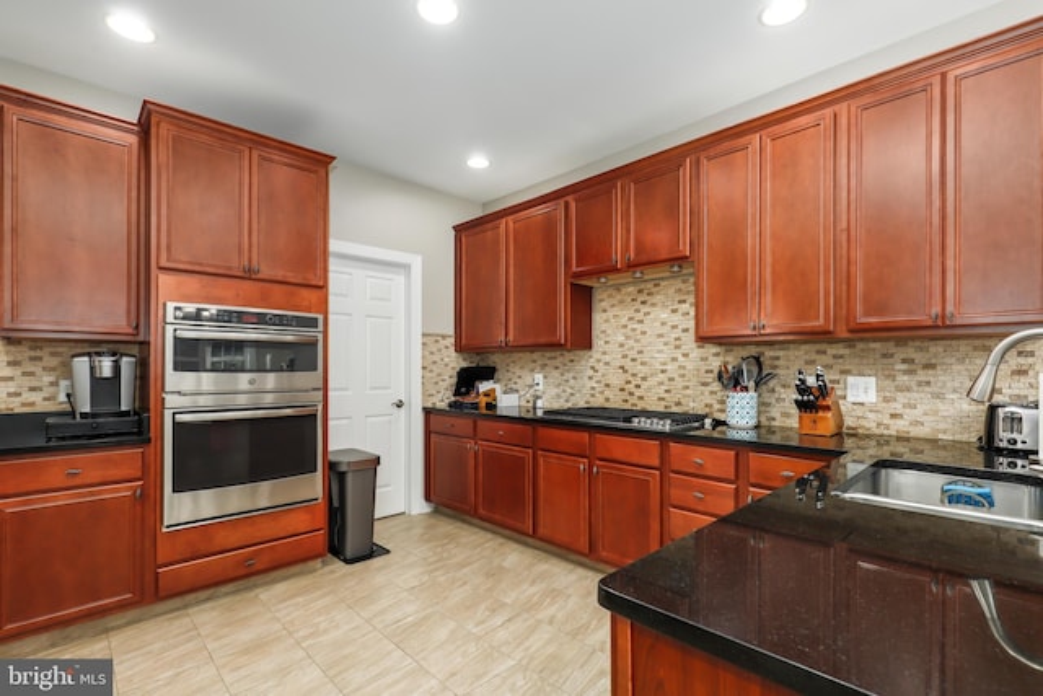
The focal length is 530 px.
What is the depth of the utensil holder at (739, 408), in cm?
287.9
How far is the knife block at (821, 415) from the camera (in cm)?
255.5
